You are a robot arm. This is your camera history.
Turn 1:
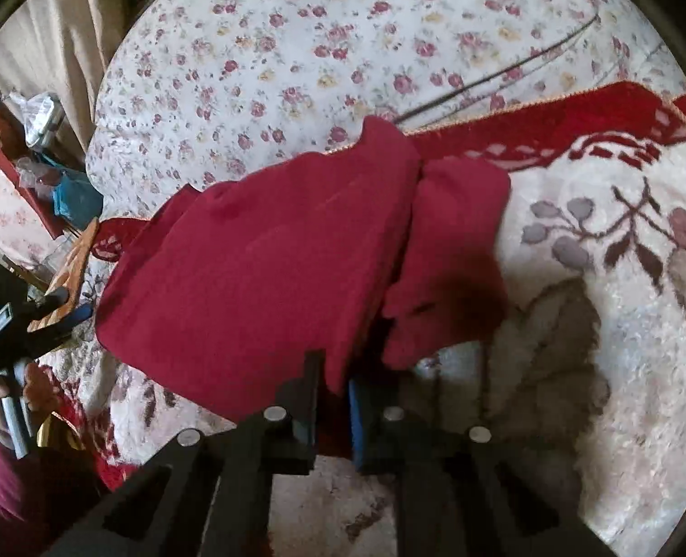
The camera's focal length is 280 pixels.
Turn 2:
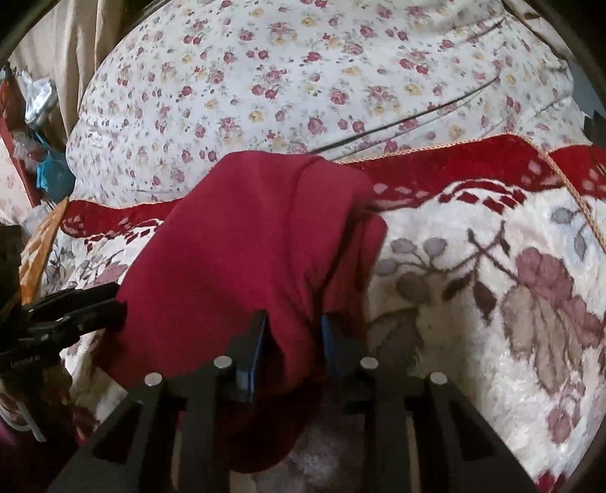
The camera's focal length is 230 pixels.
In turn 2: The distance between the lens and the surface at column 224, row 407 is 6.3 cm.
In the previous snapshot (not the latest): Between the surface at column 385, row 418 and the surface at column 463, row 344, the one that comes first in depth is the surface at column 385, row 418.
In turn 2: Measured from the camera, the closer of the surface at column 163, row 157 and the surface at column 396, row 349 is the surface at column 396, row 349.
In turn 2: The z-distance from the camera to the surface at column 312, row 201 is 14.2 cm.
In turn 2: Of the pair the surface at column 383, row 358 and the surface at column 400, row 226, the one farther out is the surface at column 400, row 226.
